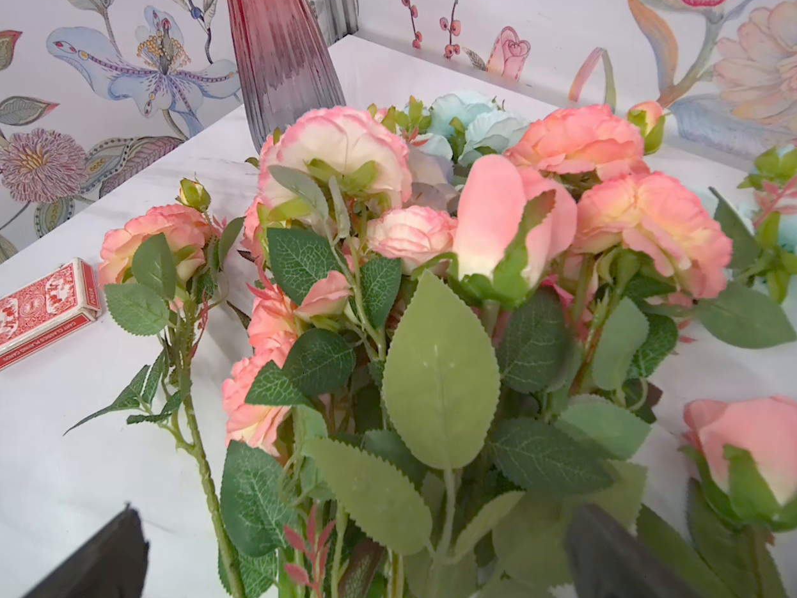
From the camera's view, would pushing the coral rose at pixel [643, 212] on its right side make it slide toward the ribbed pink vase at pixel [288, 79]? yes
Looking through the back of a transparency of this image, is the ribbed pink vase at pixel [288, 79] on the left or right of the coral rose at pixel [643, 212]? right
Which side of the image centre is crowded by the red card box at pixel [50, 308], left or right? left
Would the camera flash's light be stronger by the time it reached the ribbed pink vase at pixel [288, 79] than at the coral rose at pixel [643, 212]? no
